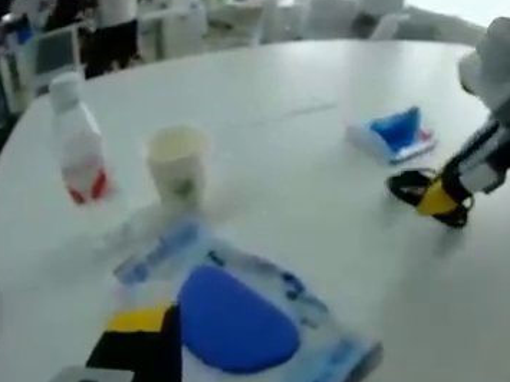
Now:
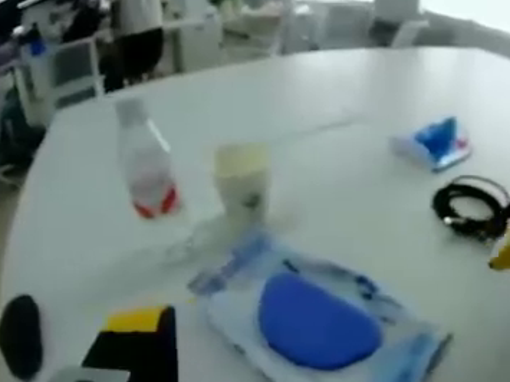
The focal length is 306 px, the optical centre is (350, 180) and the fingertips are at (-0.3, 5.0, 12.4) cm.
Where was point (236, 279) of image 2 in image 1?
[160, 269]
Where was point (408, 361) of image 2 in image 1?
[325, 370]
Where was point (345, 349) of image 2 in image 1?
[259, 352]
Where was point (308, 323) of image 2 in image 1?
[223, 321]
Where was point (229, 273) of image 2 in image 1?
[153, 262]
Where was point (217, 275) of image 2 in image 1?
[142, 263]
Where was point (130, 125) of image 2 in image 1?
[64, 109]
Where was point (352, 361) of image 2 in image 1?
[266, 365]
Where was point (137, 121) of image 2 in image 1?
[70, 105]
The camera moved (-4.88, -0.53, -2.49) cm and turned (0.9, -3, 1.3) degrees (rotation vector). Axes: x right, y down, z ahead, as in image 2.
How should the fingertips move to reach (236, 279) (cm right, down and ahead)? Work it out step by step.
Same point in image 1: (160, 269)
Lens distortion: too large to triangulate
Estimated depth: about 25.4 cm
Right of the camera: about -10.4 cm
Down from the camera: about 9.0 cm
From the fingertips = (right, down, depth) - fingertips = (-10.4, 9.0, 25.4) - (-0.3, 5.0, 12.4) = (-10.1, 4.0, 13.0) cm
If I closed now, would that point be between the fingertips? no
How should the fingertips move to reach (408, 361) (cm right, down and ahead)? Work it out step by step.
Same point in image 1: (325, 370)
Lens distortion: too large to triangulate
Estimated depth: about 20.0 cm
Right of the camera: about 4.4 cm
Down from the camera: about 13.8 cm
From the fingertips = (right, down, depth) - fingertips = (4.4, 13.8, 20.0) - (-0.3, 5.0, 12.4) = (4.7, 8.8, 7.6) cm
If I closed now, would that point be between the fingertips? no
